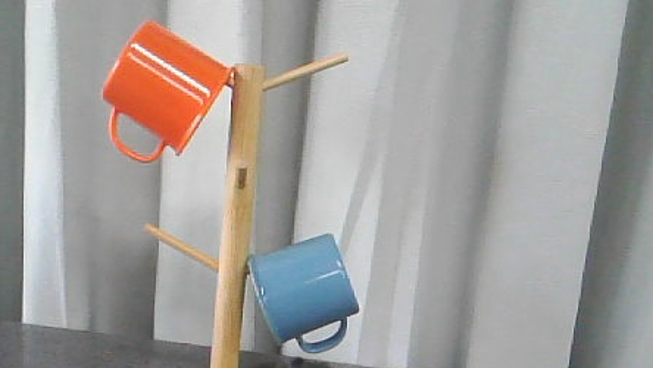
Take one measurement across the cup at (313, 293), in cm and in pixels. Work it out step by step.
Actual span ≈ 6.8 cm
Edge pixels: (261, 312), (349, 281)
Span in the image = sqrt((349 - 261)^2 + (312 - 281)^2) = 93 px
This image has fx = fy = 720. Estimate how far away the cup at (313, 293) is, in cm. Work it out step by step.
Depth = focal length * actual span / span in the image = 720 * 6.8 / 93 = 52.6 cm
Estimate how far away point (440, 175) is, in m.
0.665
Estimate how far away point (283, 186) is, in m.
0.705
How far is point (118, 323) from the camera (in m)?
0.756
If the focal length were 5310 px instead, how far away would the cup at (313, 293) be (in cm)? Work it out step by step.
Depth = focal length * actual span / span in the image = 5310 * 6.8 / 93 = 388.3 cm
